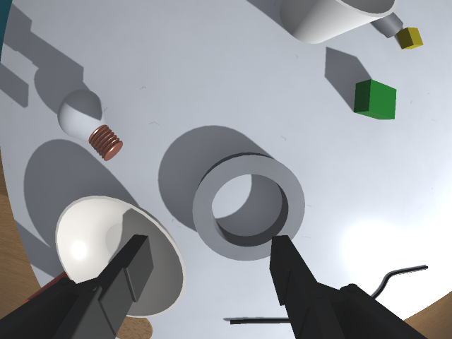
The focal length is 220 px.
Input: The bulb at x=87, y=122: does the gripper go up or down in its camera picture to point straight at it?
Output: Up.
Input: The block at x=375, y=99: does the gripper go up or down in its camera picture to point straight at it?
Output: Up.
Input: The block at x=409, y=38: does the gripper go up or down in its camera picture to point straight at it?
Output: Up.
